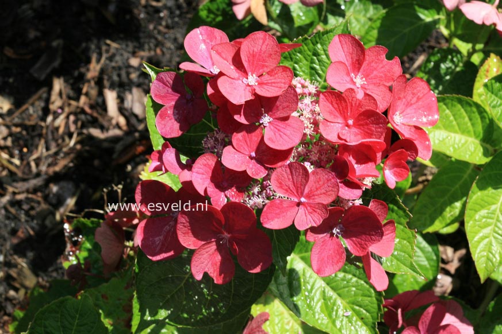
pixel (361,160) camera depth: 13.5 inches.
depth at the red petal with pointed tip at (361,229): 13.3 inches.
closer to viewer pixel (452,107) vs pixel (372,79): Pixel (372,79).
